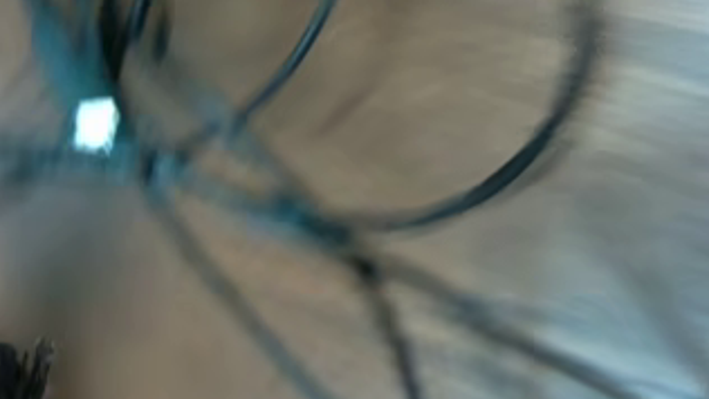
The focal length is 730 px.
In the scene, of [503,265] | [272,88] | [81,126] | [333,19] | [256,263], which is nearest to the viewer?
[503,265]

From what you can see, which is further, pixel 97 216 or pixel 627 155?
pixel 97 216

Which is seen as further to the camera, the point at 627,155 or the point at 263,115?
the point at 263,115

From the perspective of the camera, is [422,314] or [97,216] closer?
[422,314]

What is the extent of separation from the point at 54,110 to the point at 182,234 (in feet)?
0.360

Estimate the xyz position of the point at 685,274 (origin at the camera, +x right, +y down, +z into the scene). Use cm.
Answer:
(9.1, 2.1, 19.9)

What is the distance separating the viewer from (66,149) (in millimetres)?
382

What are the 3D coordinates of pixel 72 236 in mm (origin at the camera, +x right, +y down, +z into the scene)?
(-148, 19, 393)

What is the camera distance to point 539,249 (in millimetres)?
226

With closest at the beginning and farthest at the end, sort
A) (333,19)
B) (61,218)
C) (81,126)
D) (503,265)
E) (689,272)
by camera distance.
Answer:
(689,272), (503,265), (333,19), (81,126), (61,218)

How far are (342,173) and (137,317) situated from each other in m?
0.158

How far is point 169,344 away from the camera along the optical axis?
35.8 centimetres

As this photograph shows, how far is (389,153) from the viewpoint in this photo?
9.96 inches

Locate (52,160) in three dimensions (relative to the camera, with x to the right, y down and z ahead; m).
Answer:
(-0.159, -0.021, 0.391)

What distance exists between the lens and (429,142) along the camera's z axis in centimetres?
24.2

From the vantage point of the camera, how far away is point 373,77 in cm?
25.1

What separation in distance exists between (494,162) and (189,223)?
6.16 inches

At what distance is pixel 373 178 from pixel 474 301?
55mm

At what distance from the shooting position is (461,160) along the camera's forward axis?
9.28 inches

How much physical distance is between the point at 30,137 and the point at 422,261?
255 mm

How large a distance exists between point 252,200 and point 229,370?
82mm

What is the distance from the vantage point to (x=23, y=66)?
1.290 feet

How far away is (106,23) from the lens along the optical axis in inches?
13.34
